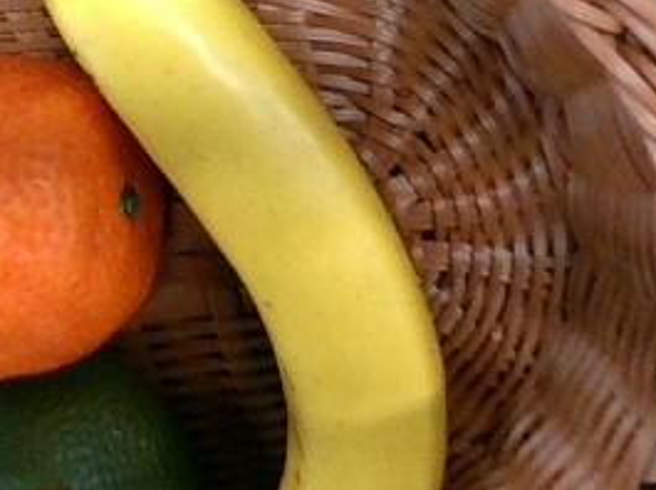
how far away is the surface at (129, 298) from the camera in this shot approximately 0.212 m
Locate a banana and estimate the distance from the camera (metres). (273, 280), 0.206 m
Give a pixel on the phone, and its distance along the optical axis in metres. phone not found
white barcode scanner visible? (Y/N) N
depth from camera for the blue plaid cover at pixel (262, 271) blue plaid cover not visible
